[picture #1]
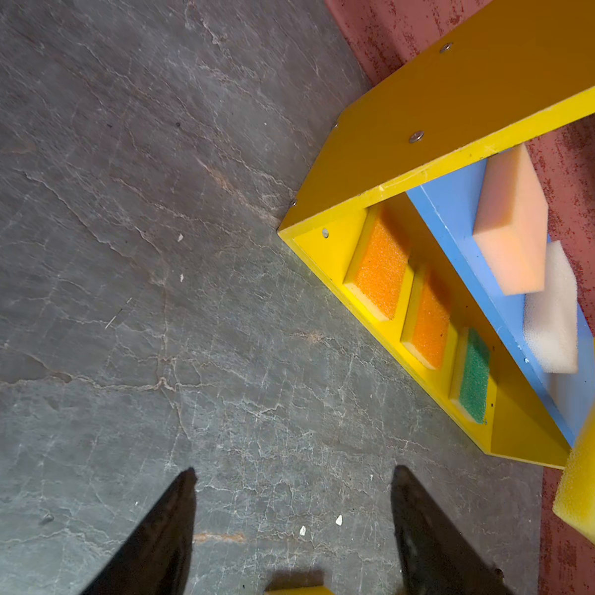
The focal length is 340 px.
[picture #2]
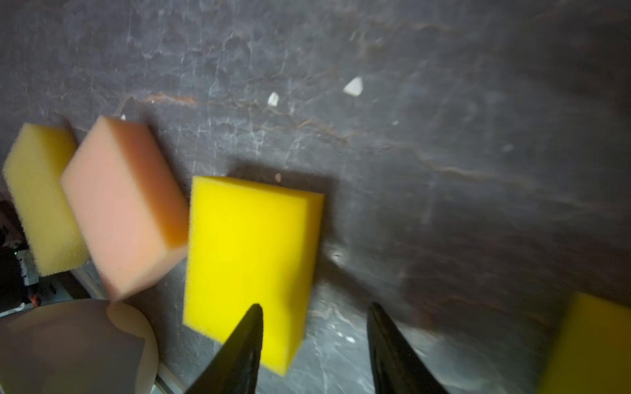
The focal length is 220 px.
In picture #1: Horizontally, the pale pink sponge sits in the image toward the right.
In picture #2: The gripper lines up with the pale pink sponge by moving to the left.
